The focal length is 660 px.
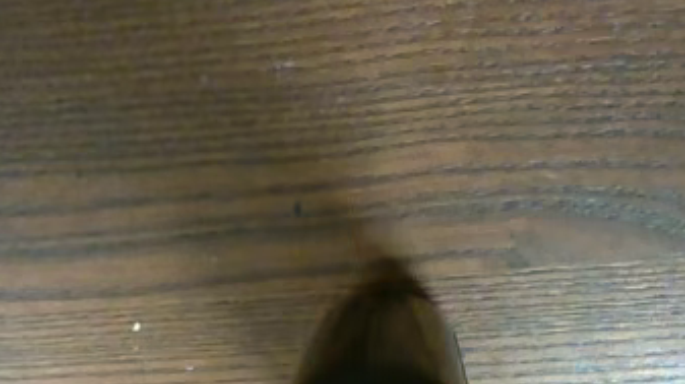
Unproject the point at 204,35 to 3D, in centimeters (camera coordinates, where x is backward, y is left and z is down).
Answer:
(-14.2, 2.9, -3.2)

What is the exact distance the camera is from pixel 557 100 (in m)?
0.137

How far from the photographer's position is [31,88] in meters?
0.145

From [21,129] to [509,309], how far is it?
0.114 m

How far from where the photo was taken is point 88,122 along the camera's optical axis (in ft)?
0.475

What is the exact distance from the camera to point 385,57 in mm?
139

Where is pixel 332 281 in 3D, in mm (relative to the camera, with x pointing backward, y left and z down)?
(-144, 2, 20)

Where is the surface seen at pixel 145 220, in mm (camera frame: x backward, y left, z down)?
(-146, 44, 6)

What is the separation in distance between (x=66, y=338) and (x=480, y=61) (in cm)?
11.0

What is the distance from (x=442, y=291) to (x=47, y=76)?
0.097m

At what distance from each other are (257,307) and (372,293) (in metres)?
0.026

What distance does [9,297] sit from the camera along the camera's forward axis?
5.88 inches

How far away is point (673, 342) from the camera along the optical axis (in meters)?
0.139

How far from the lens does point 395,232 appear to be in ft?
0.465

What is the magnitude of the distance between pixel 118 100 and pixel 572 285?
0.105 metres

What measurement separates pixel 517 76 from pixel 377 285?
0.052 metres

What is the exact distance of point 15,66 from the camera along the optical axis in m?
0.145

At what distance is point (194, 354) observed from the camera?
147mm
